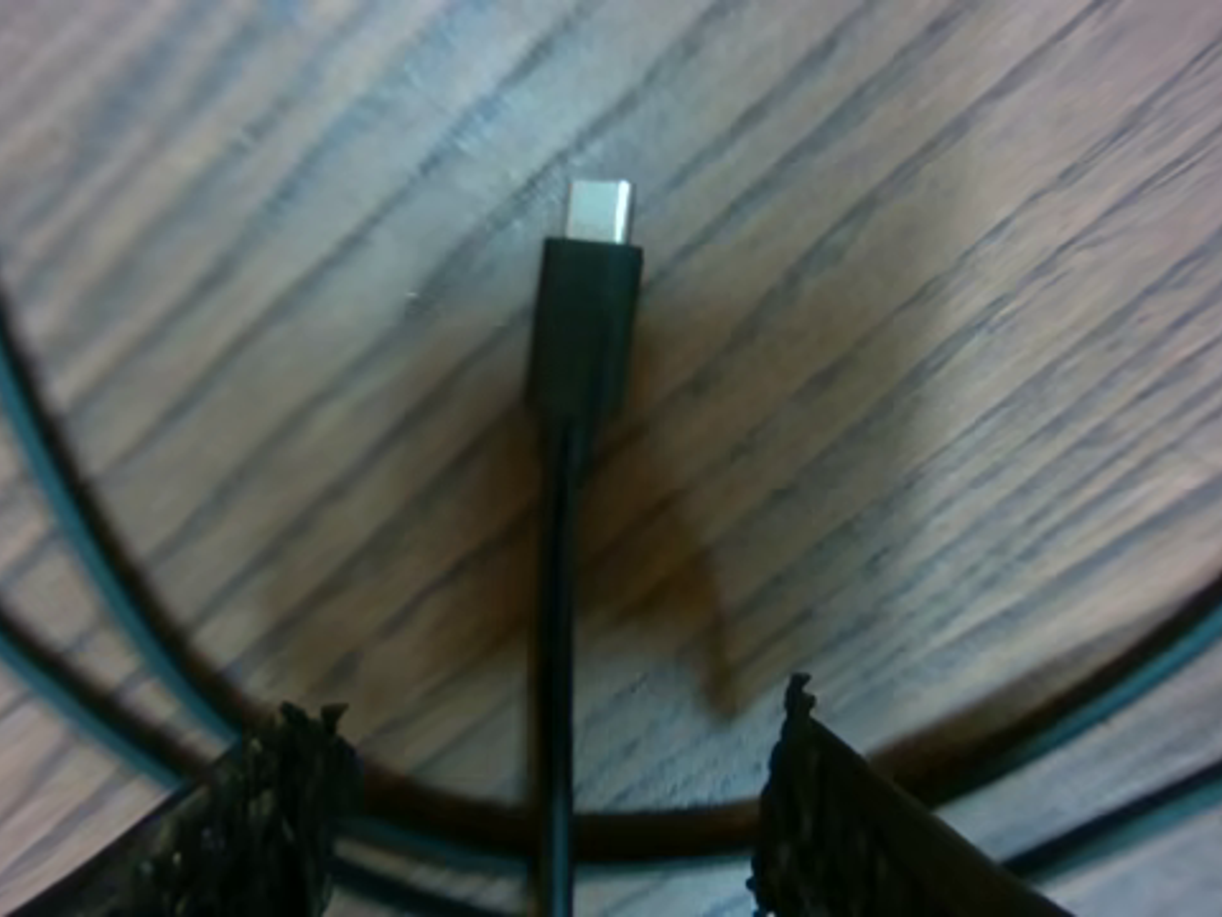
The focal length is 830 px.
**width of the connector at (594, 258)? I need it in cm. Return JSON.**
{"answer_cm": 1.2}

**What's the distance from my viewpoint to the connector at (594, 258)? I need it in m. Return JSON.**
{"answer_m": 0.097}

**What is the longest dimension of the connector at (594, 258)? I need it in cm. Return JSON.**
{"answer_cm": 3.0}

